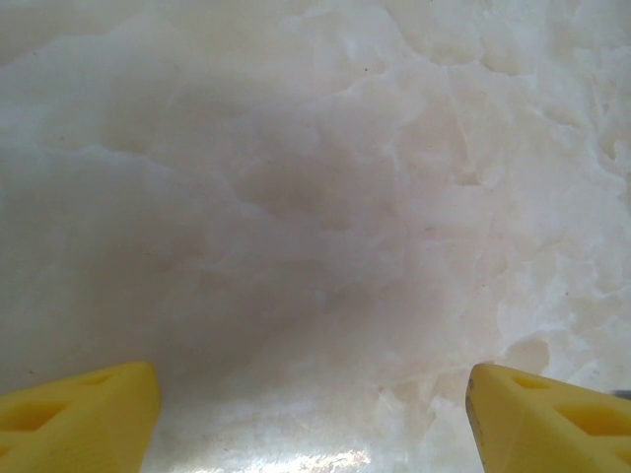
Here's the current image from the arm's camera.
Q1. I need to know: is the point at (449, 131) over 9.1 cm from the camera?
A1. Yep

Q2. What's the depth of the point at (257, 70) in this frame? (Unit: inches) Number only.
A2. 4.2

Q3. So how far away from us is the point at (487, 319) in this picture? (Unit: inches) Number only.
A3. 5.6

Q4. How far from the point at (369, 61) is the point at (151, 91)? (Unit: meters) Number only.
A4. 0.066

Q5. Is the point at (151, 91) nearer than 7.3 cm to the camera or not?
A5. Nope

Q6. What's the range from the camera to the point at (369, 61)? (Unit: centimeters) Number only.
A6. 12.1

